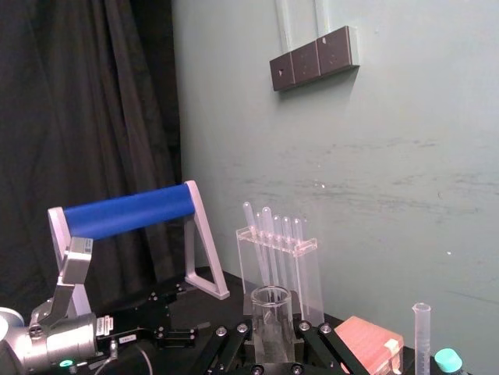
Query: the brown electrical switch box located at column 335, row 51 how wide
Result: 88 mm
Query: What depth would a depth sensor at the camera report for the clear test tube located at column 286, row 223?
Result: 479 mm
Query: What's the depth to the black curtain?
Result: 1088 mm
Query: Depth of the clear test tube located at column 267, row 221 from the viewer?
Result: 517 mm
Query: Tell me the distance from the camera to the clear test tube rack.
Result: 560 mm
